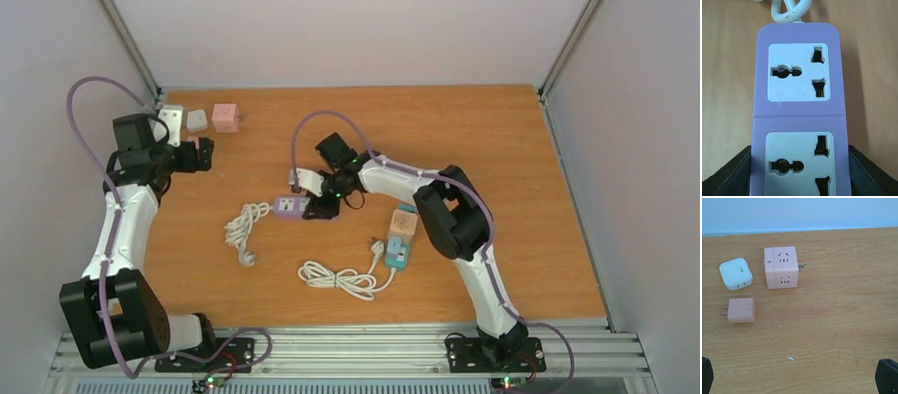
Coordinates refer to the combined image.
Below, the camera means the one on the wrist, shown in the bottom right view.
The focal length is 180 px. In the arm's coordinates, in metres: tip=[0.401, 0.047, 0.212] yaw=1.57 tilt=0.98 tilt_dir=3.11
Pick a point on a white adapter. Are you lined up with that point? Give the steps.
White adapter: at (736, 274)
Where the gripper would land if lowered straight down: (788, 393)
Offset right in the picture ~ -0.112 m
Offset up in the picture ~ 0.211 m
Picture right, in the arm's axes = (cos(yaw), sin(yaw)) = (cos(1.57), sin(1.57)) = (0.001, 1.000)
Picture up, in the arm's axes = (-sin(yaw), cos(yaw)) = (-1.000, 0.001)
Move = offset right * picture right + offset up * picture up = -0.112 * (0.001, 1.000) + 0.211 * (-1.000, 0.001) = (-0.211, -0.112) m
Target = tip + move = (0.401, 0.047) + (-0.211, -0.112) = (0.190, -0.065) m
Distance to move = sqrt((-0.211)**2 + (-0.112)**2) = 0.239 m
Lined up (within 0.02 m)? 0.239 >= 0.02, so no
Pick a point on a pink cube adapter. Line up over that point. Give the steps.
Pink cube adapter: at (780, 267)
Where the gripper would land if lowered straight down: (788, 393)
Offset right in the picture ~ -0.021 m
Offset up in the picture ~ 0.195 m
Picture right, in the arm's axes = (cos(yaw), sin(yaw)) = (cos(1.57), sin(1.57)) = (0.001, 1.000)
Picture up, in the arm's axes = (-sin(yaw), cos(yaw)) = (-1.000, 0.001)
Move = offset right * picture right + offset up * picture up = -0.021 * (0.001, 1.000) + 0.195 * (-1.000, 0.001) = (-0.195, -0.021) m
Target = tip + move = (0.401, 0.047) + (-0.195, -0.021) = (0.206, 0.026) m
Distance to move = sqrt((-0.195)**2 + (-0.021)**2) = 0.196 m
Lined up already (within 0.02 m)? 0.196 >= 0.02, so no
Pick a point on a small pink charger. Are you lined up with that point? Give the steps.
Small pink charger: at (740, 309)
Where the gripper would land if lowered straight down: (788, 393)
Offset right in the picture ~ -0.087 m
Offset up in the picture ~ 0.126 m
Picture right, in the arm's axes = (cos(yaw), sin(yaw)) = (cos(1.57), sin(1.57)) = (0.001, 1.000)
Picture up, in the arm's axes = (-sin(yaw), cos(yaw)) = (-1.000, 0.001)
Move = offset right * picture right + offset up * picture up = -0.087 * (0.001, 1.000) + 0.126 * (-1.000, 0.001) = (-0.126, -0.087) m
Target = tip + move = (0.401, 0.047) + (-0.126, -0.087) = (0.275, -0.040) m
Distance to move = sqrt((-0.126)**2 + (-0.087)**2) = 0.153 m
Lined up (within 0.02 m)? 0.153 >= 0.02, so no
